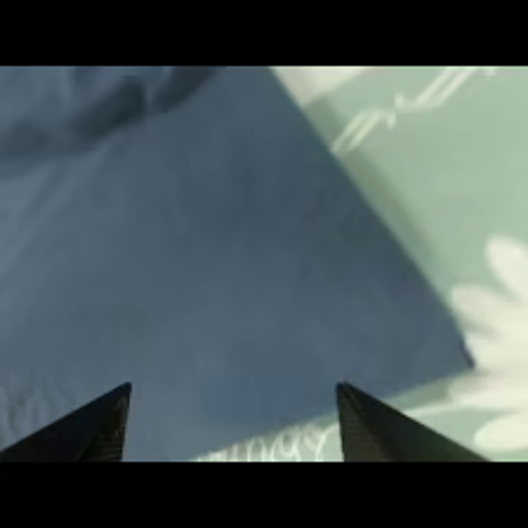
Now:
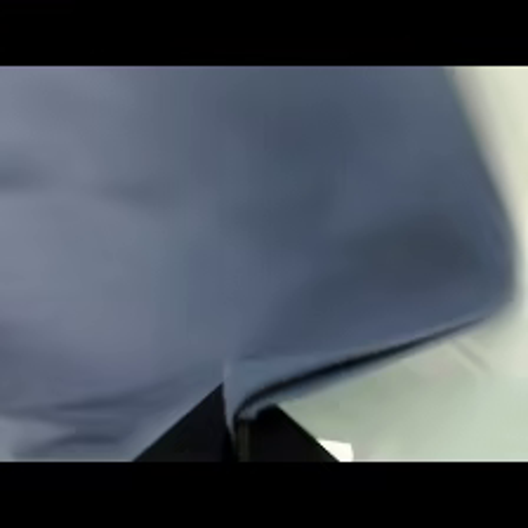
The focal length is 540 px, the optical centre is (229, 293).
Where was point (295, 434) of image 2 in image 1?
on the gripper
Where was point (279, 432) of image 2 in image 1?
on the gripper
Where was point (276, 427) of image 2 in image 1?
on the gripper
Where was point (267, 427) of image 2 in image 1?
on the gripper
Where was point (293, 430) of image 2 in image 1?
on the gripper
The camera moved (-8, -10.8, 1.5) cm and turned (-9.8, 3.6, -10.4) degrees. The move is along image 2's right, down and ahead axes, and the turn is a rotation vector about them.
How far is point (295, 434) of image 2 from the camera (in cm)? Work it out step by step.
Match in image 1: it moves with the camera, so can't triangulate
Depth ≈ 14.7 cm
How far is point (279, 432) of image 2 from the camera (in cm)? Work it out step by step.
Match in image 1: it moves with the camera, so can't triangulate
Depth ≈ 14.8 cm
